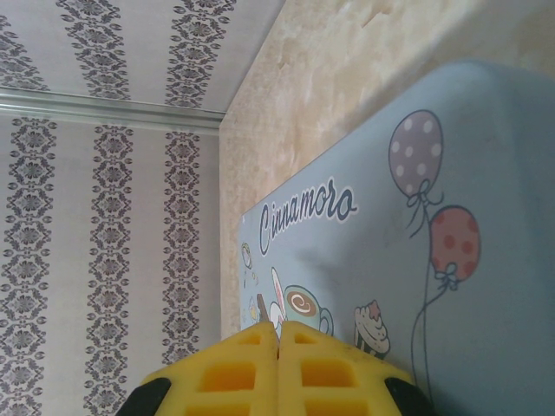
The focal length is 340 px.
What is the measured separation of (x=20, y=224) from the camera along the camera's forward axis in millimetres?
602

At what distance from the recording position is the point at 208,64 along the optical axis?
0.542m

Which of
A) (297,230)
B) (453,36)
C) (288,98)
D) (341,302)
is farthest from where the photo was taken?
(288,98)

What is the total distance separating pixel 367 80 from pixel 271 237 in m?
0.125

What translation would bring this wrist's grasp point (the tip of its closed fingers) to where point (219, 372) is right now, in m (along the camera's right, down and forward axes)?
(-0.013, -0.001, -0.022)

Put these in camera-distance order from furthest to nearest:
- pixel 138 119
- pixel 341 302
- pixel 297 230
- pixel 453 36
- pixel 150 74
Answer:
1. pixel 138 119
2. pixel 150 74
3. pixel 453 36
4. pixel 297 230
5. pixel 341 302

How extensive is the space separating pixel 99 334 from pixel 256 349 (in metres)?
0.668

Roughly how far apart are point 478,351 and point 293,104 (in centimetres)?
29.3

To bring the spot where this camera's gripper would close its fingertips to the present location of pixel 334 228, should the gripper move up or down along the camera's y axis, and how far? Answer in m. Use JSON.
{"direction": "up", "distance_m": 0.030}

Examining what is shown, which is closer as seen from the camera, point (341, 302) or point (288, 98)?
point (341, 302)

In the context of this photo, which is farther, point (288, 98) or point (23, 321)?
point (23, 321)

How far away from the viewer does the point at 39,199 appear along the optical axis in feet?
2.022

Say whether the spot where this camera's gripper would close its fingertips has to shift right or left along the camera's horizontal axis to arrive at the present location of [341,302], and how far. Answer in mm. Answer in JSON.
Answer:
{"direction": "right", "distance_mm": 18}

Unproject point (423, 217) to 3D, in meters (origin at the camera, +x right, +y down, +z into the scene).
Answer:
(0.031, 0.001, 0.073)

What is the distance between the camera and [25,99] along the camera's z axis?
0.609 m

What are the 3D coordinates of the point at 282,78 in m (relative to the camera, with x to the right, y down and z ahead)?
(0.005, -0.138, 0.353)

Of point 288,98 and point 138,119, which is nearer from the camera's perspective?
point 288,98

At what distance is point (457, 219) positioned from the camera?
0.065m

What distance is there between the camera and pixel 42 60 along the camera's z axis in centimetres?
51.5

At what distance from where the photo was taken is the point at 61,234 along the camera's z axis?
622 mm

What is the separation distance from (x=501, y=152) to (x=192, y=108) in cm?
70.6

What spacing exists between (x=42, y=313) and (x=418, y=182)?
28.09 inches

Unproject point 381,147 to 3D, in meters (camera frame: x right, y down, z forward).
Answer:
(0.026, -0.016, 0.087)

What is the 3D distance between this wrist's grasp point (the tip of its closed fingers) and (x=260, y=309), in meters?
0.072

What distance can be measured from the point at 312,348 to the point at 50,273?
0.683 meters

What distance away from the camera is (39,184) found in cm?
61.9

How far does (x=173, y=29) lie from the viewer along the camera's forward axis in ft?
1.486
